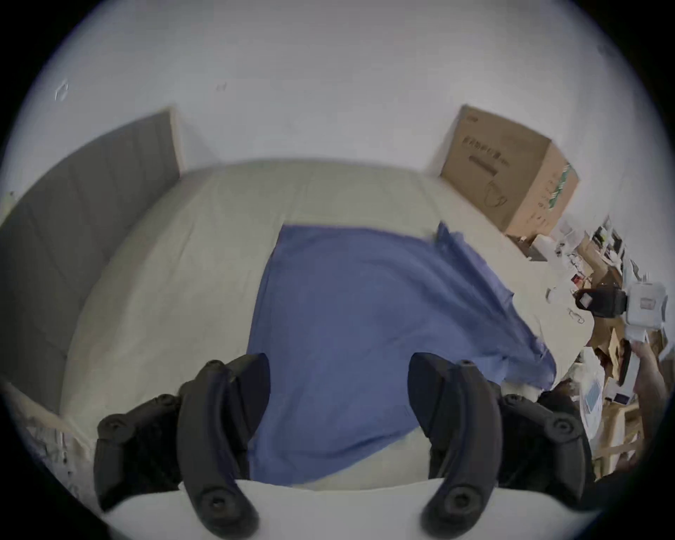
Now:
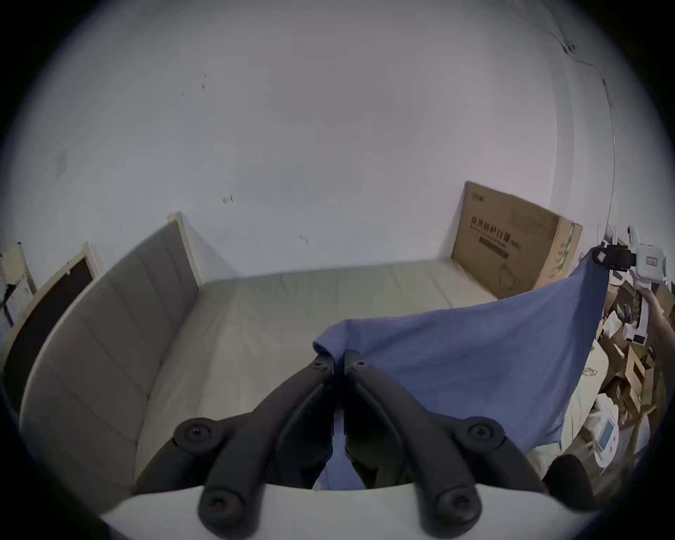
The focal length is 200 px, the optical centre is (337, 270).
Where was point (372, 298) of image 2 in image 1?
[348, 179]
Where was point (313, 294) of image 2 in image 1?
[289, 171]
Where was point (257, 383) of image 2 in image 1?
[212, 227]
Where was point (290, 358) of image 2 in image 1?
[252, 208]
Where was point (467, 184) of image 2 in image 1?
[464, 107]
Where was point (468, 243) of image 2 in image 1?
[458, 161]
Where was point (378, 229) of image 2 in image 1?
[365, 126]
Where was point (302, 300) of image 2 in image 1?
[278, 175]
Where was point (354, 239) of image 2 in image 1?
[339, 132]
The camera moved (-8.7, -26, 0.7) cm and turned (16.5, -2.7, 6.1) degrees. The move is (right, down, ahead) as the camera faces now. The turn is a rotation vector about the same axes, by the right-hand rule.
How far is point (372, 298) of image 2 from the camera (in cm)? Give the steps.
Same point in image 1: (348, 179)
Lens distortion: too large to triangulate
Estimated depth ≈ 81.4 cm
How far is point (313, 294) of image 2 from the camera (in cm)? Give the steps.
Same point in image 1: (289, 171)
Lens distortion: too large to triangulate
Estimated depth ≈ 83.2 cm
